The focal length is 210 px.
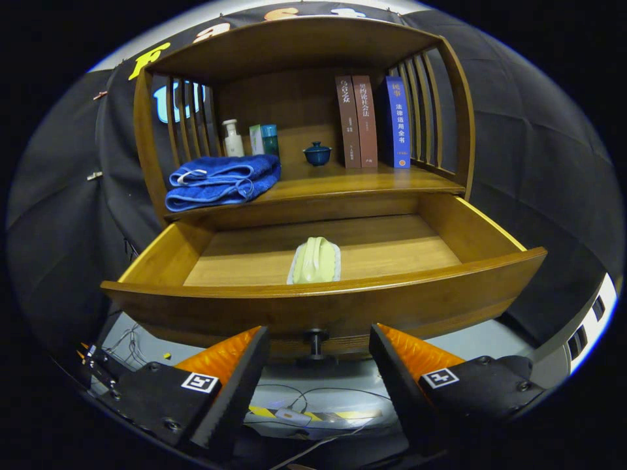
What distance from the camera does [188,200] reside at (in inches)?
11.99

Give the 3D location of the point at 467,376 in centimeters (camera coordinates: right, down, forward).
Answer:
(6.1, 6.3, 4.7)

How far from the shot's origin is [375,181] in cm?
34.5

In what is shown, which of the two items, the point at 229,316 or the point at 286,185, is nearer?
the point at 229,316

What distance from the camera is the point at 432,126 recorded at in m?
0.36

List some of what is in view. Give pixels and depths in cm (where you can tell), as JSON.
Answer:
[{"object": "blue towel", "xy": [222, 181], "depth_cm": 30.1}, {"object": "pale green folded cloth", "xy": [314, 261]}, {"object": "drawer knob", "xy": [315, 340], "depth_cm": 15.8}, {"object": "small blue pot", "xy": [317, 155], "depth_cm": 48.1}, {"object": "countertop", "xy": [353, 183], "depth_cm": 34.5}]

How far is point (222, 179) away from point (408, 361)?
1.125ft

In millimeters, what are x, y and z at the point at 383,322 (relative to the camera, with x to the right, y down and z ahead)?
(60, 86, 162)

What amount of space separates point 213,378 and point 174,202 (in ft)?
1.15

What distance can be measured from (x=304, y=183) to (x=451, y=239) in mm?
295

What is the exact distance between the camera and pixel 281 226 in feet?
1.57

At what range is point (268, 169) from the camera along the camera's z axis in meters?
0.38

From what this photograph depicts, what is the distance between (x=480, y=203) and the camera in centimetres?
72.4

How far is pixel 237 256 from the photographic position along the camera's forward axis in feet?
1.28

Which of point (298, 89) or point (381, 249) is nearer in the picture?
point (381, 249)

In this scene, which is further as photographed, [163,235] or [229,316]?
[163,235]

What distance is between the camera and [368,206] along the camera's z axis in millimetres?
458

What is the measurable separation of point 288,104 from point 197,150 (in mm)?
294
